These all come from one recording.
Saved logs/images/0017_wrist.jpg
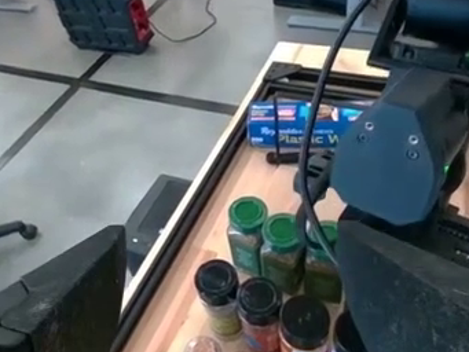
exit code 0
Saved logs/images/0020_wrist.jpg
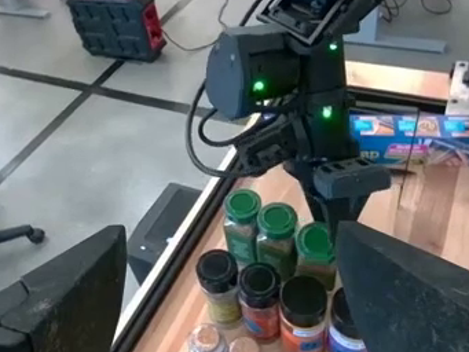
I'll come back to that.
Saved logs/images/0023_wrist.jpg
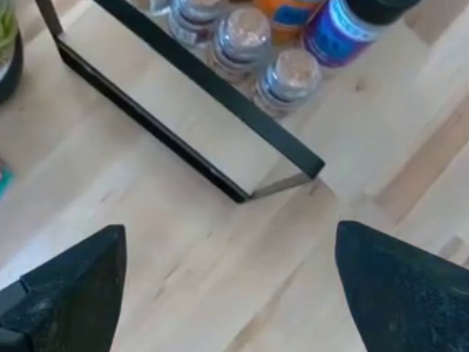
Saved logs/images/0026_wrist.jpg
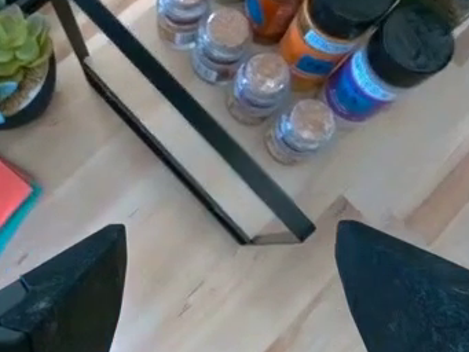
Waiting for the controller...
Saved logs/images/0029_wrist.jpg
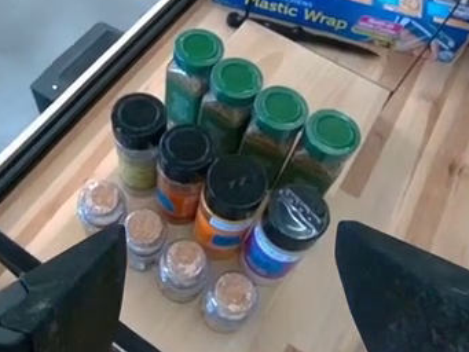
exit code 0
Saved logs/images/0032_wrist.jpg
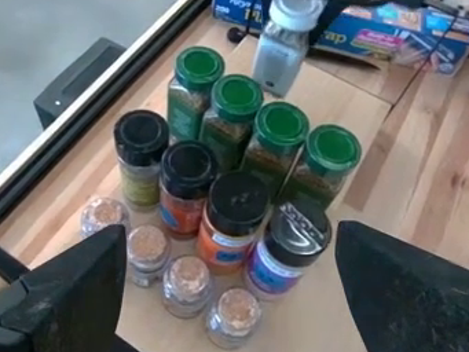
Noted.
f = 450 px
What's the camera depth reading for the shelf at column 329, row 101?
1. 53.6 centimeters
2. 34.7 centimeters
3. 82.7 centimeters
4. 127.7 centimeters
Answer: 1
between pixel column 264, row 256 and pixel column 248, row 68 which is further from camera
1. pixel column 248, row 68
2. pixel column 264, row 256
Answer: 1
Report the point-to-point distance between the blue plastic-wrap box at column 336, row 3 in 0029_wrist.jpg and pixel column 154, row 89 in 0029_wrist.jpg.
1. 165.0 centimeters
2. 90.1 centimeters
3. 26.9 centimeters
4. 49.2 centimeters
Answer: 3
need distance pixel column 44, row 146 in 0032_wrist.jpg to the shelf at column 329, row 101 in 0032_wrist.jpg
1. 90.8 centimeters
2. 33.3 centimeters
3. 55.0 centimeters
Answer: 2
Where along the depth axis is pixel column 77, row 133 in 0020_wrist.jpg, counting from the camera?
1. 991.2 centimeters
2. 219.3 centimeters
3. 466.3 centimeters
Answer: 2
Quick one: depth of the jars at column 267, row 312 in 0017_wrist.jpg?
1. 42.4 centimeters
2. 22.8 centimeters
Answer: 1
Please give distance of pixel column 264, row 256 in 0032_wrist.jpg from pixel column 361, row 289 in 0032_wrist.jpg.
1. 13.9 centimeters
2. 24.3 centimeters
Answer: 2
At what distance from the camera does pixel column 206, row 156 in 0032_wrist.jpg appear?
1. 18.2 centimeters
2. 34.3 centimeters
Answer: 2
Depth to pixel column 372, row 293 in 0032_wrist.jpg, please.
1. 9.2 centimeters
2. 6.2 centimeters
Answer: 1
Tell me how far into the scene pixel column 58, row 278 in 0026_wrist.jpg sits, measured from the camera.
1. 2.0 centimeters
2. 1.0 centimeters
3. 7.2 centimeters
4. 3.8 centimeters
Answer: 3
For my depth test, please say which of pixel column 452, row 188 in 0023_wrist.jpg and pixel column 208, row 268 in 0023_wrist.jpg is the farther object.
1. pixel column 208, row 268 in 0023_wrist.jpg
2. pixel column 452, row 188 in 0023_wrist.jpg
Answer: 2
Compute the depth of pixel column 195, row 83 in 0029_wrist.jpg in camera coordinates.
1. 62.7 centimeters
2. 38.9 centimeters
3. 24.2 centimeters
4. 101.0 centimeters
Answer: 2
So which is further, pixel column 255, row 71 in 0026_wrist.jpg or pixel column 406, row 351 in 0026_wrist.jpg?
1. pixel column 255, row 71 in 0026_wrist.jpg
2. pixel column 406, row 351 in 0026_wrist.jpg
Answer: 1
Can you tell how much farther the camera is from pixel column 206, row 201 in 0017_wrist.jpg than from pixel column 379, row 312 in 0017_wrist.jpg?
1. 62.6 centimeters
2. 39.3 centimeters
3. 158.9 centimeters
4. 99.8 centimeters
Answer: 1
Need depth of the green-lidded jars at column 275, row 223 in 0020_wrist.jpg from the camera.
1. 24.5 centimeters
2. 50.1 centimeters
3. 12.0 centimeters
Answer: 2
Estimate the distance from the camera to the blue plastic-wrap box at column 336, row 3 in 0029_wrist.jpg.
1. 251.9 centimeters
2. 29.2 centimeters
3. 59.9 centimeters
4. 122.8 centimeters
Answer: 3
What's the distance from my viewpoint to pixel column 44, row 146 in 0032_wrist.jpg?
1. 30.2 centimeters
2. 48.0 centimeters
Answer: 2
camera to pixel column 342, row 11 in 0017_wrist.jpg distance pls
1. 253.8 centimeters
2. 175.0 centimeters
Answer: 1
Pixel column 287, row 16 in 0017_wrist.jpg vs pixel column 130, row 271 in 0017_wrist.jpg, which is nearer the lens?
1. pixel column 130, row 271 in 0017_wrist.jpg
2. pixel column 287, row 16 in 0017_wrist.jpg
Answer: 1
